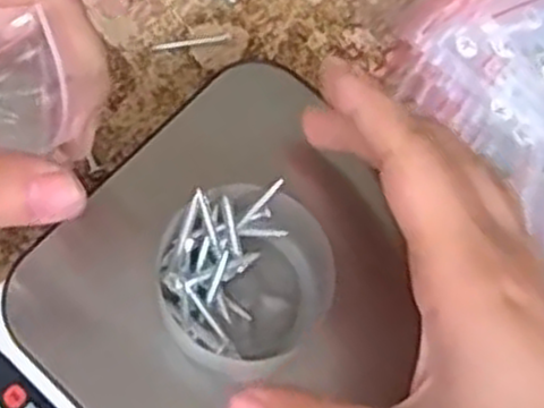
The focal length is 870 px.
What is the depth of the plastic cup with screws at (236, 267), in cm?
28.1
